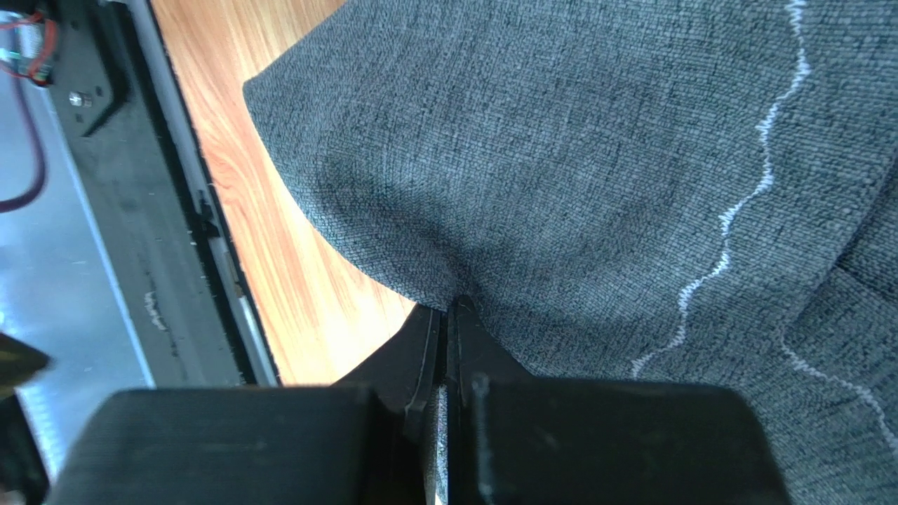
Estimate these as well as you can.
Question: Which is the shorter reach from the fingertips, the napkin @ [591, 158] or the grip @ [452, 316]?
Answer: The grip.

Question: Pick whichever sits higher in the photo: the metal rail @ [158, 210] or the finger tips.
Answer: The metal rail @ [158, 210].

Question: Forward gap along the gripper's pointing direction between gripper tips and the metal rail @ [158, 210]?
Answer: 11.4 cm.

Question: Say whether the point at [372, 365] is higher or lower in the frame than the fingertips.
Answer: Lower.

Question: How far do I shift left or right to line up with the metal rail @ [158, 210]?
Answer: Left: 17.6 cm.

